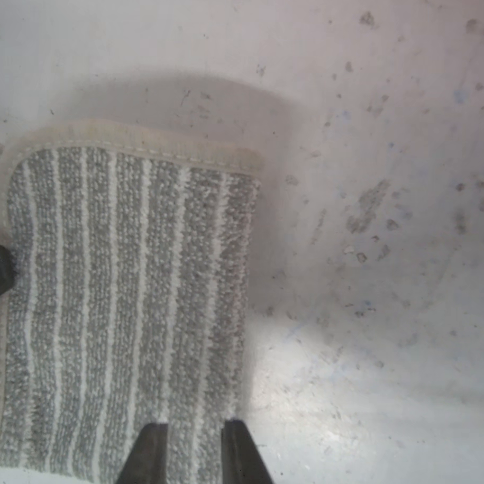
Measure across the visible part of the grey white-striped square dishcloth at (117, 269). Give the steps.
Actual span ≈ 13.8 cm
Edge pixels: (99, 483), (130, 126)
Span in pixels = √((130 − 99)² + (483 − 126)²) = 358 px
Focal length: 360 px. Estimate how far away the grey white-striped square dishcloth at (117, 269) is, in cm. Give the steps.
Depth = focal length × actual span / span in pixels = 360 × 13.8 / 358 = 13.9 cm
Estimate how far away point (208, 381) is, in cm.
14.0
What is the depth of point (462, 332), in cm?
12.7
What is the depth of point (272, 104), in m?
0.14
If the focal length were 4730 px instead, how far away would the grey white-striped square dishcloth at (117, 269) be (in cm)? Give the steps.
Depth = focal length × actual span / span in pixels = 4730 × 13.8 / 358 = 182.3 cm
